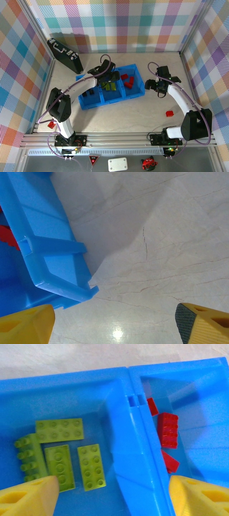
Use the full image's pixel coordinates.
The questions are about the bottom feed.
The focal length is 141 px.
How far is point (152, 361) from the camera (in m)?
0.291
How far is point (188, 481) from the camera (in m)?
0.080
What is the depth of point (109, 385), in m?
0.153
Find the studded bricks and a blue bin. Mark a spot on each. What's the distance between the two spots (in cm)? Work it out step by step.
Studded bricks: pixel (92, 466), depth ≈ 20.8 cm
Blue bin: pixel (137, 452), depth ≈ 14.6 cm
Difference across the image ≈ 6.4 cm
Depth difference = 20.8 − 14.6 = 6.2 cm
Straight-line distance = √(difference across the image² + depth difference²) = √(6.4² + 6.2²) = 8.9 cm
